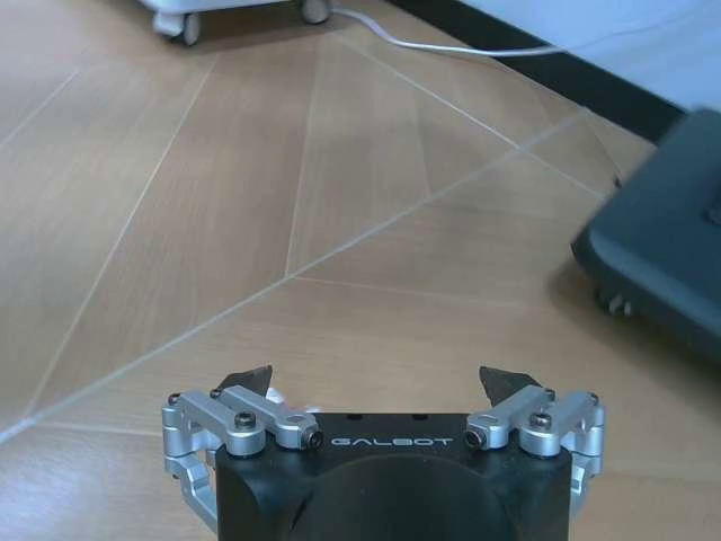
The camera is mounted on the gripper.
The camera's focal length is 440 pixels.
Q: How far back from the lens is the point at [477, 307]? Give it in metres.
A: 0.392m
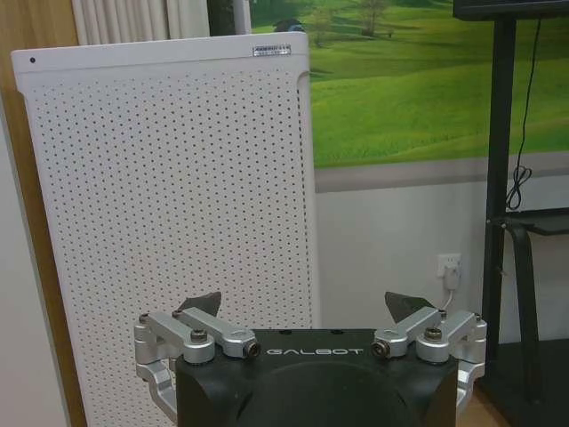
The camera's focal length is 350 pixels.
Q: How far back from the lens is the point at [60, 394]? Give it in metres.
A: 0.802m
